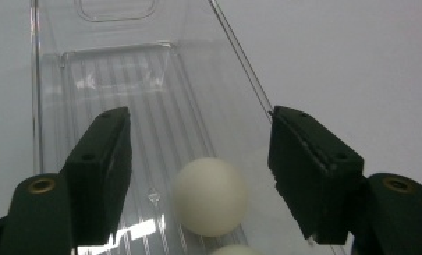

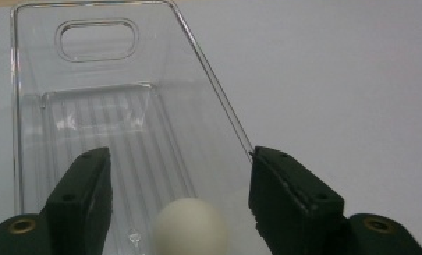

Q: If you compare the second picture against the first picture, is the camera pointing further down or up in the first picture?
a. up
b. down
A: b
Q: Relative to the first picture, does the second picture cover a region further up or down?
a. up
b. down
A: a
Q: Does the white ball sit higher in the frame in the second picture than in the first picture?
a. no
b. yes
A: a
